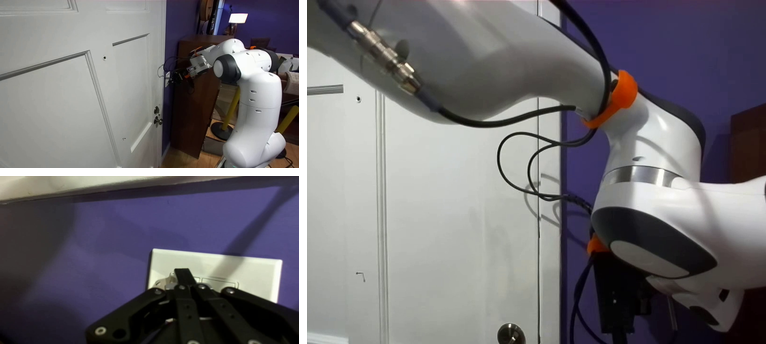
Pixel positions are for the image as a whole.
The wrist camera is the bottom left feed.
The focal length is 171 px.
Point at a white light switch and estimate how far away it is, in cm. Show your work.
Location: (215, 267)
Edges: (148, 267), (279, 281)
Size in pixels = sqrt((279 - 148)^2 + (281 - 267)^2) = 132 px
Physical size: about 12.6 cm
Depth = focal length * physical size / size in pixels = 171 * 12.6 / 132 = 16.3 cm
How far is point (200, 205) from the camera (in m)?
0.18
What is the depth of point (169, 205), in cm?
19.5
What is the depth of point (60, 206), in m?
0.29
